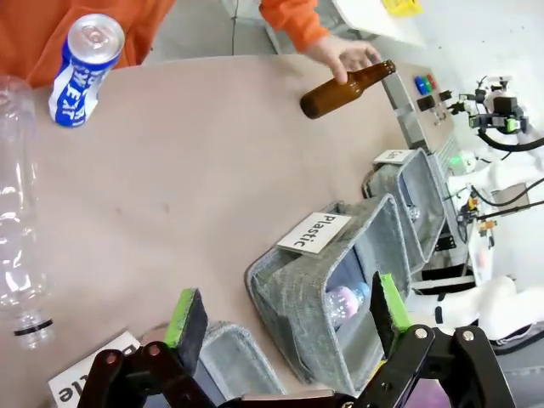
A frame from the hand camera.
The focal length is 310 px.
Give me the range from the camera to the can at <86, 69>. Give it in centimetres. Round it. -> ~20 cm
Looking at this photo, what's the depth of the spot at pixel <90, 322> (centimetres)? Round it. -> ~26 cm
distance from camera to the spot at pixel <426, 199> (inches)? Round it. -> ~33 in
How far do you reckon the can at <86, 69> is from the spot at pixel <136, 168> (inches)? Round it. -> ~6 in
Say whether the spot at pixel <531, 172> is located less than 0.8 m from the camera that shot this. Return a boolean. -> False
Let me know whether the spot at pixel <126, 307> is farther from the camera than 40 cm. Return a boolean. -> False
